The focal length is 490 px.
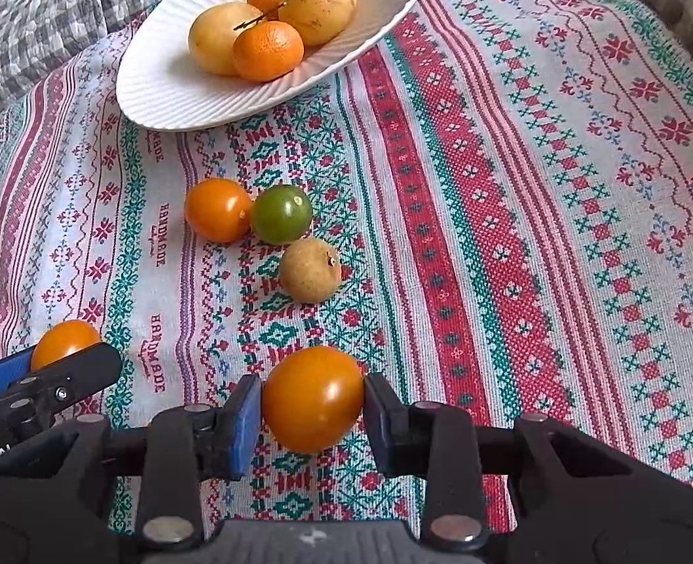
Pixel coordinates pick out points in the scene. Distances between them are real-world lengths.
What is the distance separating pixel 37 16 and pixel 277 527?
538 mm

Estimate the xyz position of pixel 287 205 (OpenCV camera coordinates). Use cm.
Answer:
(-2.5, -3.2, 20.5)

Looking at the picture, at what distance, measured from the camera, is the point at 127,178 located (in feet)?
0.932

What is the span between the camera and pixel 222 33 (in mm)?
247

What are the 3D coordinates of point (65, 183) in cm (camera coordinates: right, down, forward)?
(-19.5, -6.8, 29.5)

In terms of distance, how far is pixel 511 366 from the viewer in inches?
6.47

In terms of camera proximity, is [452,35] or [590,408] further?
[452,35]

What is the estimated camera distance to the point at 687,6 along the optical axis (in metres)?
0.190

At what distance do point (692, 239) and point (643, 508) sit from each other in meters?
0.142

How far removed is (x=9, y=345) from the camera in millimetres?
250

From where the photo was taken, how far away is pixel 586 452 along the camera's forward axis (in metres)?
0.078

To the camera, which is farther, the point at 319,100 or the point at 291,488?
the point at 319,100

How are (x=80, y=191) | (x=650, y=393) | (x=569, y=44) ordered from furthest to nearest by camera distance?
(x=80, y=191) → (x=569, y=44) → (x=650, y=393)

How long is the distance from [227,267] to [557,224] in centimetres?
14.7

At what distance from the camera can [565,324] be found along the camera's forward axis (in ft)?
0.538

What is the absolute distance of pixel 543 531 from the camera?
55mm

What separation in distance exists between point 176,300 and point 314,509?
12.1cm

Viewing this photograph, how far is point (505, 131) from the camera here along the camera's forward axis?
202 mm

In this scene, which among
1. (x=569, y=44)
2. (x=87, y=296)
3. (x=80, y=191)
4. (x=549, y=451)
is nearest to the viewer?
(x=549, y=451)

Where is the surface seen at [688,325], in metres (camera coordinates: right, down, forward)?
(0.125, 0.016, 0.145)

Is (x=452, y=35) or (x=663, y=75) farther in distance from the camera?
(x=452, y=35)

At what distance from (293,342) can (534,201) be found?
0.113 metres

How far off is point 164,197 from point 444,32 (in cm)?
18.4
